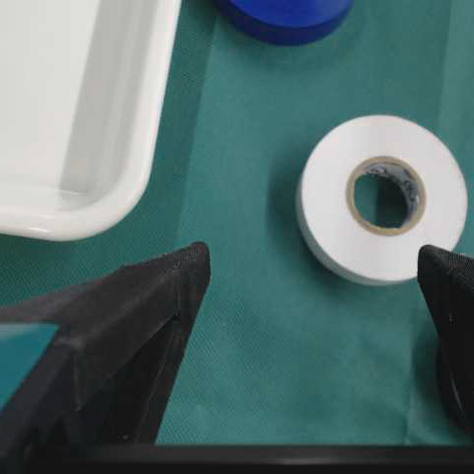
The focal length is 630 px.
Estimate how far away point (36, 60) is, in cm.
27.9
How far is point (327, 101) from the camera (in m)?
0.300
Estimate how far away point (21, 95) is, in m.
0.275
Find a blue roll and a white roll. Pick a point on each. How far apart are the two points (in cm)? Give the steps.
Blue roll: at (277, 22), depth: about 28.5 cm
White roll: at (389, 147), depth: about 28.1 cm
Gap across the image: about 7.6 cm
Depth gap = 28.5 - 28.1 = 0.4 cm
Total distance = sqrt(gap across the image^2 + depth gap^2) = sqrt(7.6^2 + 0.4^2) = 7.6 cm
